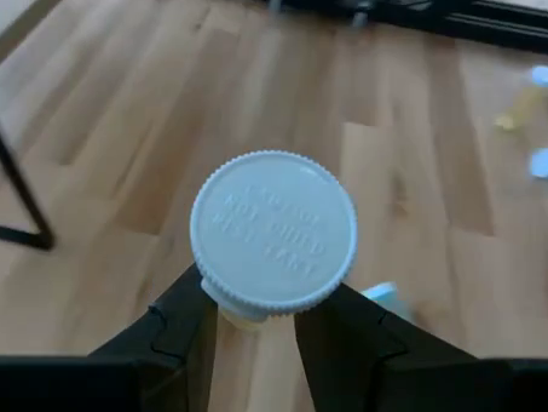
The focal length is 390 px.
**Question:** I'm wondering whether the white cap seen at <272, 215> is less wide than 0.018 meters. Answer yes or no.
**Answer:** no

